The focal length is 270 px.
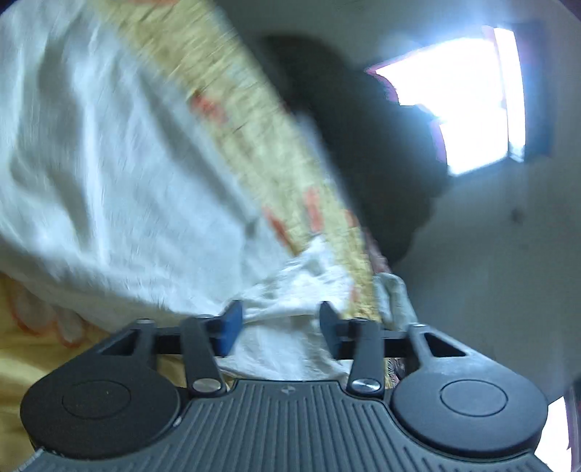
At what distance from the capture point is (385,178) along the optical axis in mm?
1645

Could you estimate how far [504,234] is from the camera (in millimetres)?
1863

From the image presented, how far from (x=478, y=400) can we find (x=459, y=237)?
254.2cm

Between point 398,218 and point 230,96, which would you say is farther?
point 398,218

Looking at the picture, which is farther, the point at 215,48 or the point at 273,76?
the point at 273,76

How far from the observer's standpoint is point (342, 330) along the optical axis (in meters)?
0.10

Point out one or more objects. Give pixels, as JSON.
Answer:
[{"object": "bright window", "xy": [464, 105]}, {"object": "white towel", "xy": [108, 163]}]

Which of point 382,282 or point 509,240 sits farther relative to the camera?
point 509,240

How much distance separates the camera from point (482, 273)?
1.92 m

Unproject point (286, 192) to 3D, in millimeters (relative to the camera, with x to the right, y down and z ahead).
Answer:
(1, -97, 487)

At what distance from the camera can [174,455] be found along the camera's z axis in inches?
1.46

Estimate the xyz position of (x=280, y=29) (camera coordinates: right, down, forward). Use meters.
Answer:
(-0.028, -1.066, 1.022)

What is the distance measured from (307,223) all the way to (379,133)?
118.8 centimetres

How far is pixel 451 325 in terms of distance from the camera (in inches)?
76.42

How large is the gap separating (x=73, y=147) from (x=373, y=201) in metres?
1.83

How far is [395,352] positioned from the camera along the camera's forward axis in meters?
0.08

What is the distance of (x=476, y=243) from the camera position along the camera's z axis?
6.512ft

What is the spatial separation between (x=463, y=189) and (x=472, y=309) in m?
1.02
